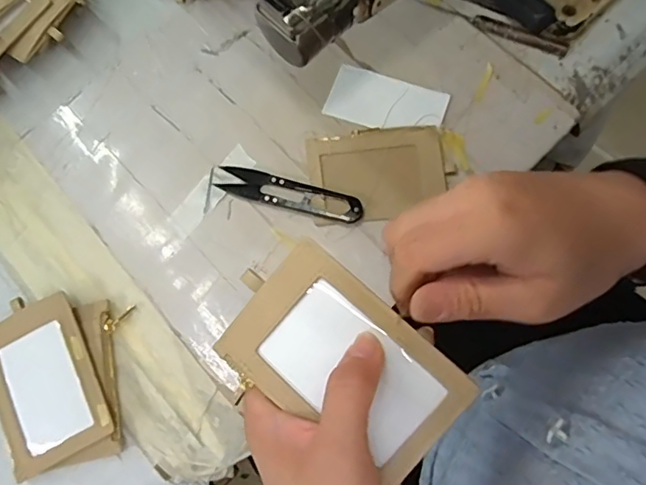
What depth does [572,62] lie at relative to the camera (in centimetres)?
44.5

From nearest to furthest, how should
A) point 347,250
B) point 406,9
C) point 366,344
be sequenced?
point 366,344
point 347,250
point 406,9

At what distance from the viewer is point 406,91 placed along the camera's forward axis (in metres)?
0.444

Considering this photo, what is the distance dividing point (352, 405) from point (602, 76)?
0.401m

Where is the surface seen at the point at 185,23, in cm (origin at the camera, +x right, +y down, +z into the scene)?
(-12.3, -19.7, 46.8)

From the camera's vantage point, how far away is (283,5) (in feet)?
0.967

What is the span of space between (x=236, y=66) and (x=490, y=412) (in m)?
0.350

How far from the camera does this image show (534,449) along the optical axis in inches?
11.63

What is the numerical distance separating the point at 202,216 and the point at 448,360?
252 millimetres

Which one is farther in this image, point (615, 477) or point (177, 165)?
point (177, 165)

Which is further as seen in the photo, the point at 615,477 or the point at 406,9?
the point at 406,9

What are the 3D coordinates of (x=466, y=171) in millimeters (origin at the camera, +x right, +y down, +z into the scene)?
(120, -59, 425)

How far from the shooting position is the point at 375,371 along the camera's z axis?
0.226m

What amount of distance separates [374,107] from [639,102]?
1184 millimetres

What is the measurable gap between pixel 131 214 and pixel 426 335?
0.915 feet

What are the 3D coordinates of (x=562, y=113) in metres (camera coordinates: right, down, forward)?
(0.207, -0.112, 0.438)

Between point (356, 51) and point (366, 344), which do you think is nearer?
point (366, 344)

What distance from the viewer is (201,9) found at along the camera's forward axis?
0.470 metres

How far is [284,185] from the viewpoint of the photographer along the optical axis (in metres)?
0.420

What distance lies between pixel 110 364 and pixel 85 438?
5.2 cm

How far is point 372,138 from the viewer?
42.7 cm

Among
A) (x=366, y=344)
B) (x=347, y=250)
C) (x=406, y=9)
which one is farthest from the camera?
(x=406, y=9)

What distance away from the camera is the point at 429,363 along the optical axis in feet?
0.784
